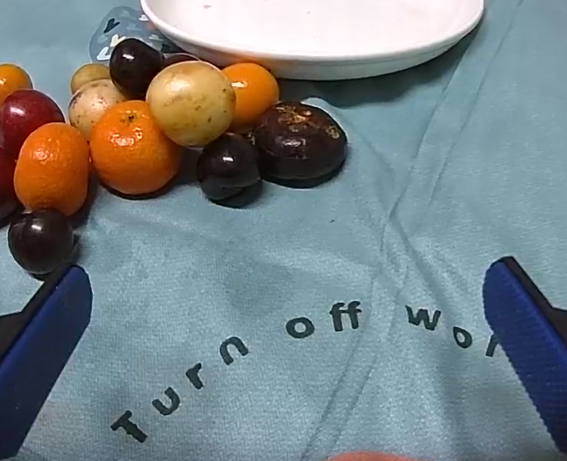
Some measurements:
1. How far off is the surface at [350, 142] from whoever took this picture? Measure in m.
0.240 m
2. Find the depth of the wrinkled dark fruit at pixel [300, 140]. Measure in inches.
8.5 in
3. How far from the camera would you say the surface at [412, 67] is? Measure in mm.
279 mm
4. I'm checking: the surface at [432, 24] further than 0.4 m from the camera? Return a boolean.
False
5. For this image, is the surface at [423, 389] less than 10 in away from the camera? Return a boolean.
True
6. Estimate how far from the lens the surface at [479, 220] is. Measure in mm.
196 mm
